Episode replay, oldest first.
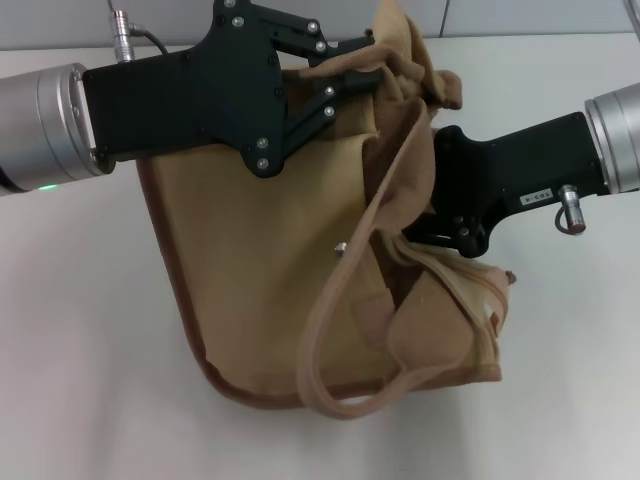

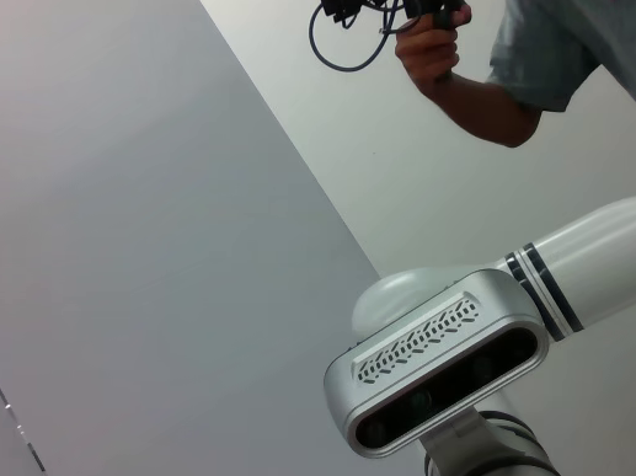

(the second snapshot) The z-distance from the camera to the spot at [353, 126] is 237 cm.
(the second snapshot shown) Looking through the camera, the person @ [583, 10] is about 81 cm away.
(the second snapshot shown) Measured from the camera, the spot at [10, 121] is 86 cm away.
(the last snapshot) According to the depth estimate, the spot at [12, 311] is 84 cm from the camera.
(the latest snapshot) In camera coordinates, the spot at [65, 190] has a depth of 84 cm.
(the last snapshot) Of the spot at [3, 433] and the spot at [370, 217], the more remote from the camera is the spot at [370, 217].
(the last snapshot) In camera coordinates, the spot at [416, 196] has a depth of 233 cm.
